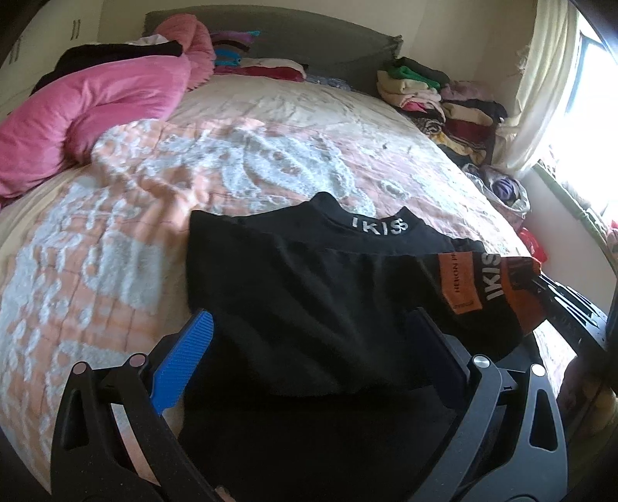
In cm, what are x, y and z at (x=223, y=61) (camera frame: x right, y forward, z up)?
(-56.5, 114.6, 121.8)

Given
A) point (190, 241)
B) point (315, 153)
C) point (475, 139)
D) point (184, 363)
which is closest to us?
point (184, 363)

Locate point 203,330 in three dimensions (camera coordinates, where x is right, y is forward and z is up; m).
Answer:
(-0.047, 0.095, -0.038)

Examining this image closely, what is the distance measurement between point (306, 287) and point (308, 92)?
1179 mm

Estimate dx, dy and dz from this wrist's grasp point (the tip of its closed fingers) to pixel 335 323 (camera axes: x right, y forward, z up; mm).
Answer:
(19, 32, -21)

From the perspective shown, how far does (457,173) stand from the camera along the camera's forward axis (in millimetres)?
636

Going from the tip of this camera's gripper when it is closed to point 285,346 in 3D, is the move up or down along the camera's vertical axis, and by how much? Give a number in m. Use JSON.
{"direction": "down", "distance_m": 0.030}

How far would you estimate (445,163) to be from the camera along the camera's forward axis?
689 millimetres

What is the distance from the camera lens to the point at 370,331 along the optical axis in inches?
6.74

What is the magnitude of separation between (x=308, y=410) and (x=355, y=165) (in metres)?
0.42

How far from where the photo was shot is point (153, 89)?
1.214ft

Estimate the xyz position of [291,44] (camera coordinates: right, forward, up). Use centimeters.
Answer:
(-12.7, 129.1, 148.6)

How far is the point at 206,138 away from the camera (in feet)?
1.29

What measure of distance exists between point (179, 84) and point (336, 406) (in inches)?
28.53

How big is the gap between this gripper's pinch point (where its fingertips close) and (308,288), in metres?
0.05

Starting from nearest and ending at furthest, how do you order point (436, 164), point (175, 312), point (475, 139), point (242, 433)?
point (242, 433), point (175, 312), point (436, 164), point (475, 139)

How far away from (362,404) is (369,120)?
0.95m

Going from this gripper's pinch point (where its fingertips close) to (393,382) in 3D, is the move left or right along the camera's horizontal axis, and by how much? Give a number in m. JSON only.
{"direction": "right", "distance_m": 0.061}

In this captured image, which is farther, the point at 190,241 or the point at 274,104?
the point at 274,104

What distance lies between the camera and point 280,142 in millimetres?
434

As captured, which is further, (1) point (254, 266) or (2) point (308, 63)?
(2) point (308, 63)

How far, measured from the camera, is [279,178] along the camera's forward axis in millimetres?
332

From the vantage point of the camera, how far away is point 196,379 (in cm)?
12.1

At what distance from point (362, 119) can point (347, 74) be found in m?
1.09

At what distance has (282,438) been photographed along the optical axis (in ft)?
0.36

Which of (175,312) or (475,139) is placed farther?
(475,139)

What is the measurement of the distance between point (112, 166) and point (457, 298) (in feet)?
1.54
